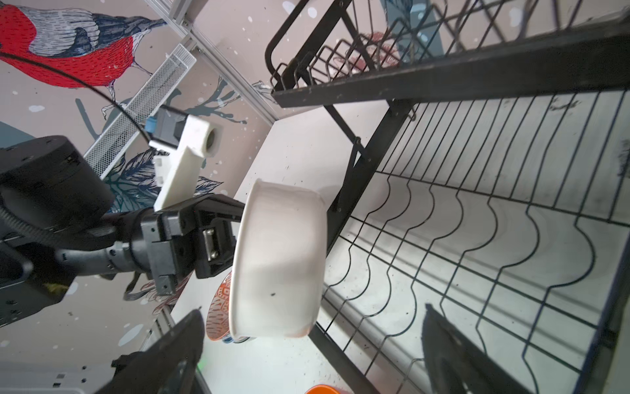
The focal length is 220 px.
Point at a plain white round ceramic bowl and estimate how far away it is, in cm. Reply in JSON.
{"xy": [281, 242], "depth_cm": 12.9}
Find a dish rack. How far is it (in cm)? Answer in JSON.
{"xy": [480, 209], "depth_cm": 26.8}
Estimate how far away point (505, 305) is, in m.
0.218
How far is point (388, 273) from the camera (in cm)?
30.3
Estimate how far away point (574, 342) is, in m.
0.181
